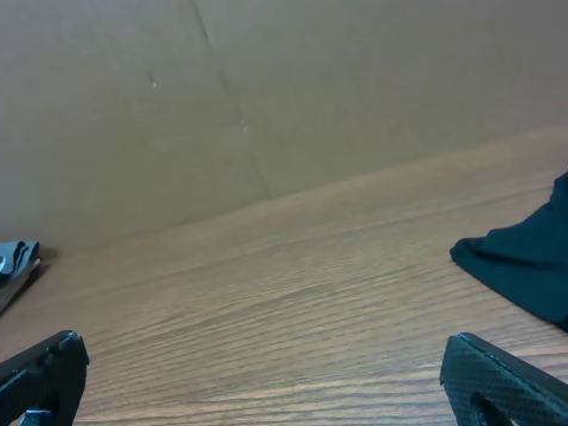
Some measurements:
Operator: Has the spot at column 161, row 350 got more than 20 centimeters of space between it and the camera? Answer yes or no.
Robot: Yes.
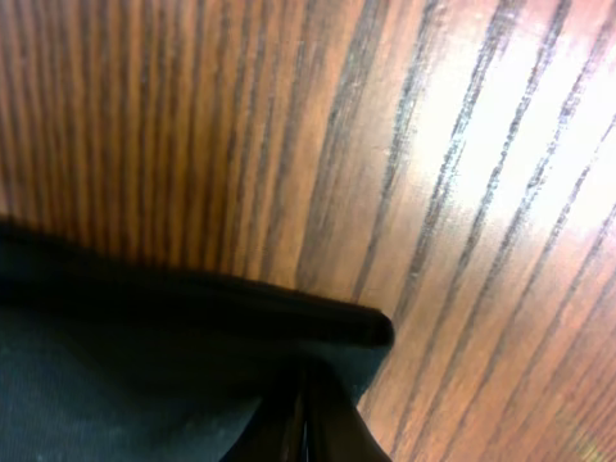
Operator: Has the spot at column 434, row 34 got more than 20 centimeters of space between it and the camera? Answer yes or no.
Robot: No.
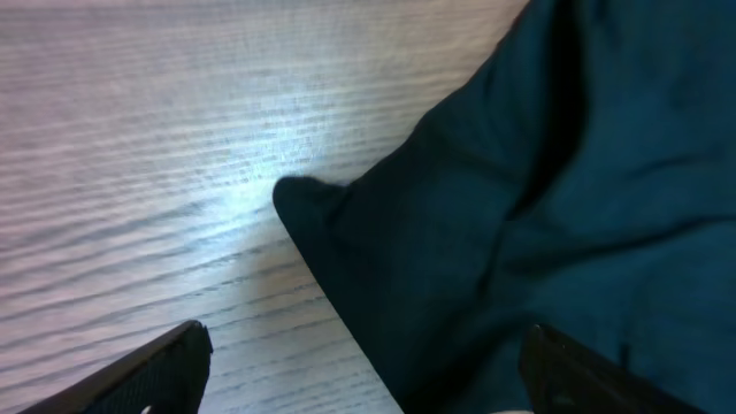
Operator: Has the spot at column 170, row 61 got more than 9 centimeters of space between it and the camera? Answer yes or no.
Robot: Yes.
